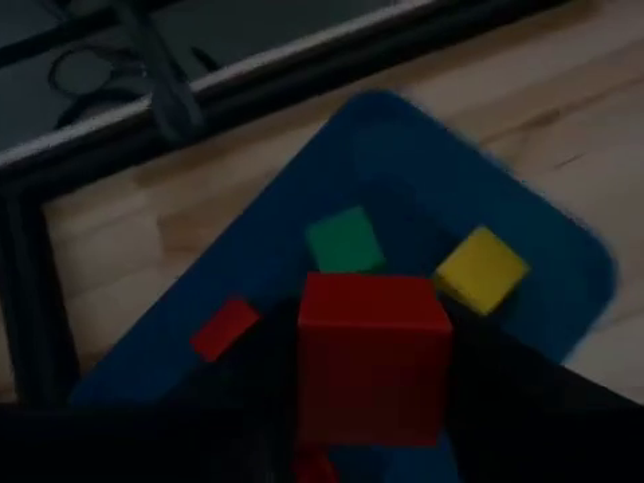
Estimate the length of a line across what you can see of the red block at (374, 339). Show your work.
Physical size ≈ 3.6 cm
Endpoints: (372, 443), (376, 276)
Size in pixels = √((376 − 372)² + (443 − 276)²) = 167 px
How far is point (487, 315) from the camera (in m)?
0.180
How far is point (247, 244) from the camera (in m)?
0.182
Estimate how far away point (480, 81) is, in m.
0.252
